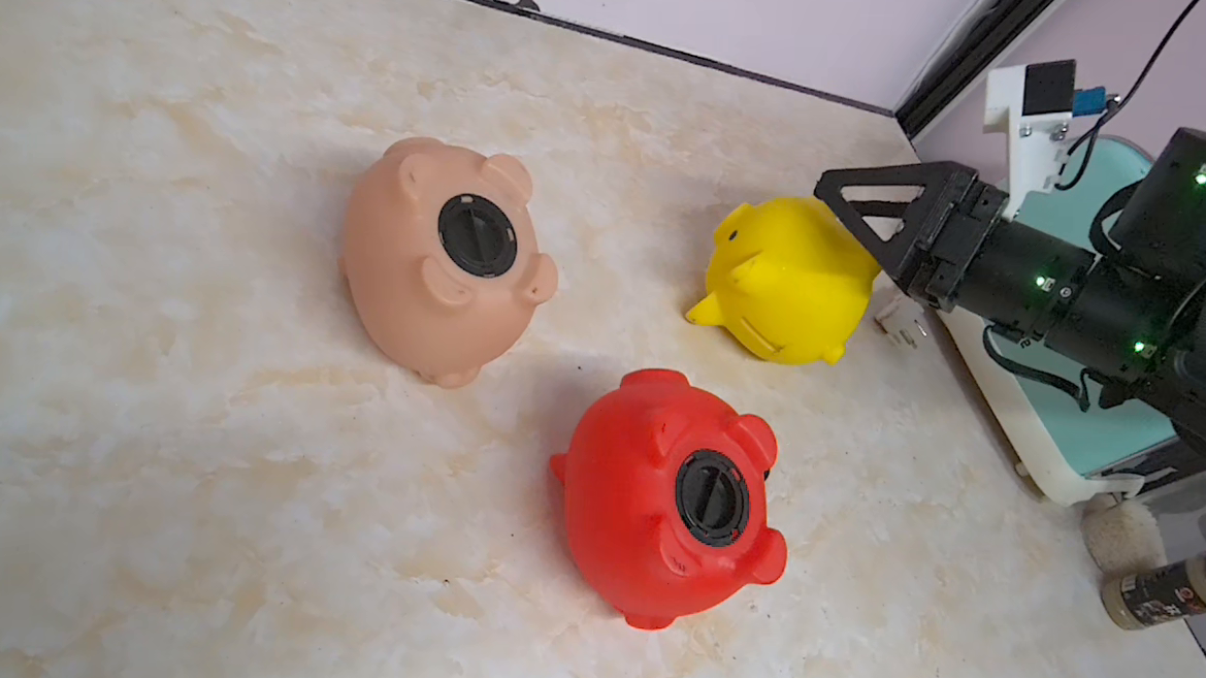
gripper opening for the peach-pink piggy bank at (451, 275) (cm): 10.1
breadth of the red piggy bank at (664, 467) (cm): 11.4
